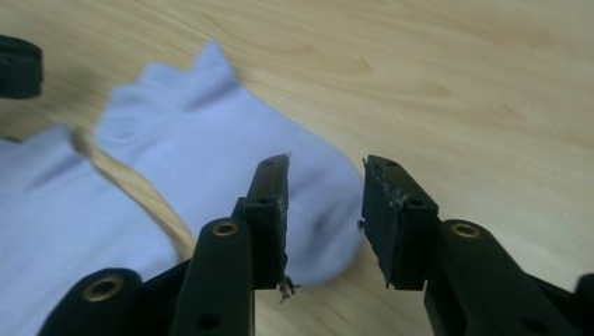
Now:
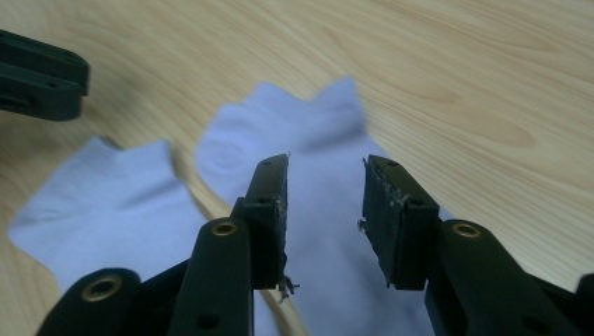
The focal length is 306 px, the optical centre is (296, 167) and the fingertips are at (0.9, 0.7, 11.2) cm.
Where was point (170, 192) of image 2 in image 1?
[74, 168]
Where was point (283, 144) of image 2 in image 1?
[172, 109]
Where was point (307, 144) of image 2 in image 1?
[191, 105]
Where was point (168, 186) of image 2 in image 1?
[72, 163]
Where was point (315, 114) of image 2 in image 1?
[197, 79]
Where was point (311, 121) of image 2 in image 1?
[194, 85]
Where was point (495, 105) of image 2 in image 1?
[341, 48]
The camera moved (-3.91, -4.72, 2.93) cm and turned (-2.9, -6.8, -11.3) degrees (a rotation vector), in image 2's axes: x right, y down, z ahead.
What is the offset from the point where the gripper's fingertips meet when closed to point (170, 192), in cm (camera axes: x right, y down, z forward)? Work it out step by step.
Match in image 1: (74, 168)
Lens distortion: small
Corrected for the turn = (74, 168) rotated by (2.9, 6.8, 11.3) degrees = (129, 116)
Parallax in y = 116 − 192 = -76 px
Pixels from centre = 116 − 167 = -51 px
Depth = (focal length × move down − pixels from centre × move ahead) / parallax = (306 × (-4.72) − (-51) × 2.93) / (-76) = (-1444.32 − (-149.43)) / (-76) = -1294.89 / (-76) = 17.0 cm
Right of the camera = (x − centre x) × depth / focal length = (170 − 296) × 17.0 / 306 = -7.0 cm
Down from the camera = (y − centre y) × depth / focal length = (192 − 167) × 17.0 / 306 = 1.4 cm
From the fingertips = (right, down, depth) − fingertips = (-7.0, 1.4, 17.0) − (0.9, 0.7, 11.2) = (-7.9, 0.7, 5.8) cm
Between the fingers? no
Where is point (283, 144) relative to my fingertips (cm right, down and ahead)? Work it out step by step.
Match in image 1: (172, 109)
Lens distortion: small
Corrected for the turn = (172, 109) rotated by (2.9, 6.8, 11.3) degrees = (226, 76)
Parallax in y = 76 − 144 = -68 px
Pixels from centre = 76 − 167 = -91 px
Depth = (focal length × move down − pixels from centre × move ahead) / parallax = (306 × (-4.72) − (-91) × 2.93) / (-68) = (-1444.32 − (-266.63)) / (-68) = -1177.69 / (-68) = 17.3 cm
Right of the camera = (x − centre x) × depth / focal length = (283 − 296) × 17.3 / 306 = -0.7 cm
Down from the camera = (y − centre y) × depth / focal length = (144 − 167) × 17.3 / 306 = -1.3 cm
From the fingertips = (right, down, depth) − fingertips = (-0.7, -1.3, 17.3) − (0.9, 0.7, 11.2) = (-1.6, -2.0, 6.1) cm
Between the fingers? no
